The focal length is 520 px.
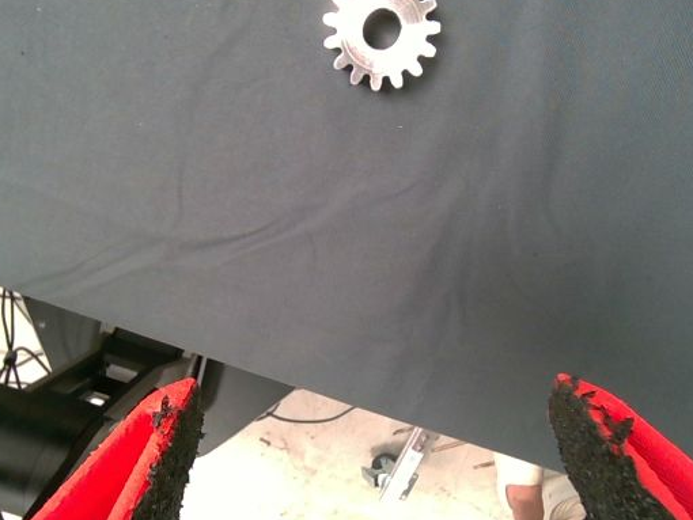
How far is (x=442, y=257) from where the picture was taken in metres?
0.287

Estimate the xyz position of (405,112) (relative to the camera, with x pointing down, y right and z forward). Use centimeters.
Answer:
(-7.4, 3.0, 26.2)

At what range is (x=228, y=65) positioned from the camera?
0.259 metres

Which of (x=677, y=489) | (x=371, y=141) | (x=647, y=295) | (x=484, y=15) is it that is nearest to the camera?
(x=677, y=489)

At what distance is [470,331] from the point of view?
30.1cm

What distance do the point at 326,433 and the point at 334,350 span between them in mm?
1240

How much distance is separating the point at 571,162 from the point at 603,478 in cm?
22.1

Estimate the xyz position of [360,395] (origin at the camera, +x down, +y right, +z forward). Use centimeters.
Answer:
(8.3, 0.9, 32.1)

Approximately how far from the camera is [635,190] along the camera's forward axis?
0.271 m

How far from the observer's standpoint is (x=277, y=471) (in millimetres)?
1518

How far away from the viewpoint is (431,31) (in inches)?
9.35

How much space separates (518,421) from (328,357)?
0.123m

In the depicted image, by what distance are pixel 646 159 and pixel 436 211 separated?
10.7cm

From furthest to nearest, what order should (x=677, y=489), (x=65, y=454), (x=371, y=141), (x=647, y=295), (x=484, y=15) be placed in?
(x=65, y=454) > (x=647, y=295) > (x=371, y=141) > (x=484, y=15) > (x=677, y=489)

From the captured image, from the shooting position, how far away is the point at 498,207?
27.7cm

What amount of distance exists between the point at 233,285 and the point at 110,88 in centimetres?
12.3

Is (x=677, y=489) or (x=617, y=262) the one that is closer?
(x=677, y=489)

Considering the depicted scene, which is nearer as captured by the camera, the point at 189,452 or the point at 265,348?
the point at 189,452

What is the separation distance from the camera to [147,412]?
78 mm

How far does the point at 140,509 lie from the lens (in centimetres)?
6.6

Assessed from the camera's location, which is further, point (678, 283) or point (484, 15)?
point (678, 283)

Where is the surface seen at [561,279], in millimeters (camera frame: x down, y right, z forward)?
(10, 118, 289)

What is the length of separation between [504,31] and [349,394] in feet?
0.712
